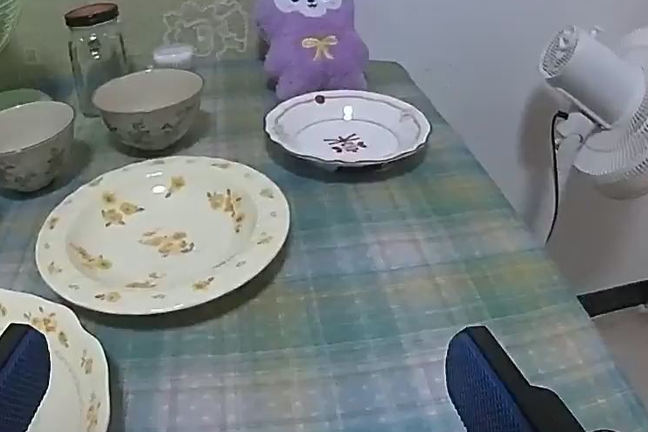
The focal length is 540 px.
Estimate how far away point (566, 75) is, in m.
0.656
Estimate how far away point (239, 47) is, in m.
0.805
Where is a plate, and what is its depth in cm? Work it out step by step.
Position in the image: (155, 237)
Edges: (37, 258), (289, 211)
Size in pixels = sqrt((289 - 37)**2 + (258 - 211)**2) = 256 px
True size ~ 20.3 cm
Depth = focal length * true size / size in pixels = 540 * 20.3 / 256 = 42.8 cm
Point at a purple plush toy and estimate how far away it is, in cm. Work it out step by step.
Position in the image: (305, 8)
Edges: (263, 34), (353, 17)
Size in pixels = sqrt((353 - 263)**2 + (34 - 17)**2) = 92 px
True size ~ 12.2 cm
Depth = focal length * true size / size in pixels = 540 * 12.2 / 92 = 71.6 cm
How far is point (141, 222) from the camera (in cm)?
47.3
